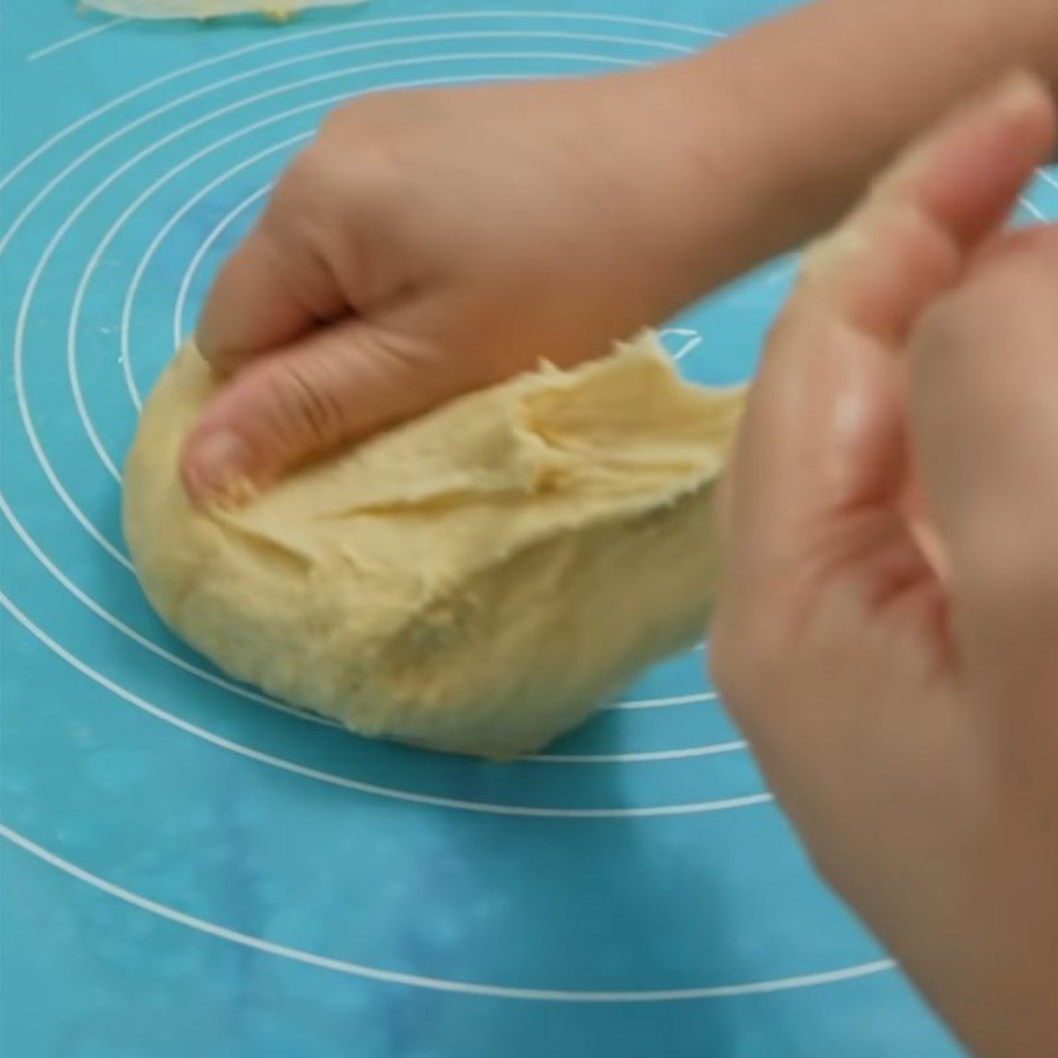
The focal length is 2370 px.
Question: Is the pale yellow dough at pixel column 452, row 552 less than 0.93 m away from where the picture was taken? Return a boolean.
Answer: true

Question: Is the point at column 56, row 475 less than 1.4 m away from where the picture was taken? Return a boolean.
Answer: true

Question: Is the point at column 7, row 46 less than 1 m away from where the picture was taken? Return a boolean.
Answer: true

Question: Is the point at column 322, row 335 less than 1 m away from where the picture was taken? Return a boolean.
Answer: true

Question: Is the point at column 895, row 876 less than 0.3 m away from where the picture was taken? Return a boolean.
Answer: false

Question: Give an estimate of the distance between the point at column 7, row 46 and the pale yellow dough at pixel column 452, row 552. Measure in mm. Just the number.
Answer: 308

